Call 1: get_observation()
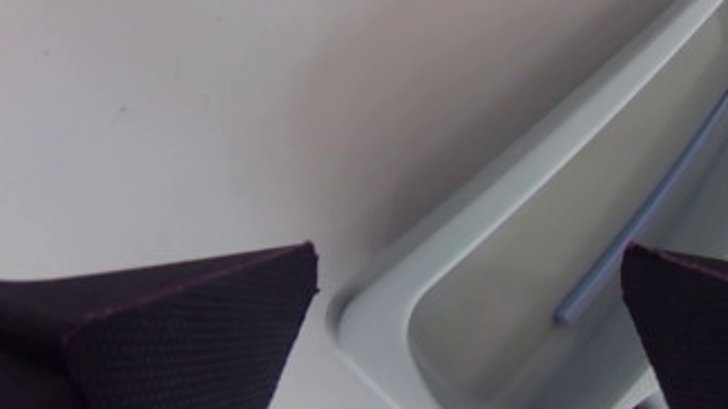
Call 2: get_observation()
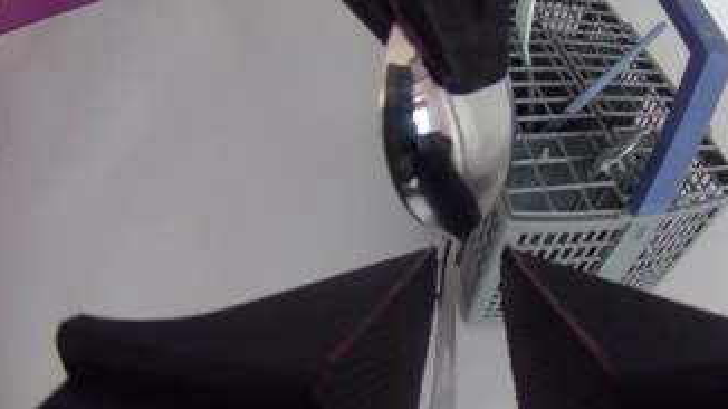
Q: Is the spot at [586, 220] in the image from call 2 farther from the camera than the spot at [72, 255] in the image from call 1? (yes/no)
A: Yes
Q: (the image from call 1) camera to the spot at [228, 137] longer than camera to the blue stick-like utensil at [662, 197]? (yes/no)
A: No
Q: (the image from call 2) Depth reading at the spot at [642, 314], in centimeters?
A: About 6 centimeters
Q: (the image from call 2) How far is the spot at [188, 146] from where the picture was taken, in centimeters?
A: About 40 centimeters
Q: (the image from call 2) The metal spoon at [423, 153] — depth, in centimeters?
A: About 10 centimeters
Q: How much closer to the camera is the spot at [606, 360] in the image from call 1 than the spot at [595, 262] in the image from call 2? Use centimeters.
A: 10 centimeters
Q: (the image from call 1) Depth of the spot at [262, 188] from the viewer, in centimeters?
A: About 15 centimeters
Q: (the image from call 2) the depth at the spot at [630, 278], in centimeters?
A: About 28 centimeters
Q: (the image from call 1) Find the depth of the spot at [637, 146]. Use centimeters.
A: About 19 centimeters
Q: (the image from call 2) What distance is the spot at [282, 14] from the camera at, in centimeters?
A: About 52 centimeters
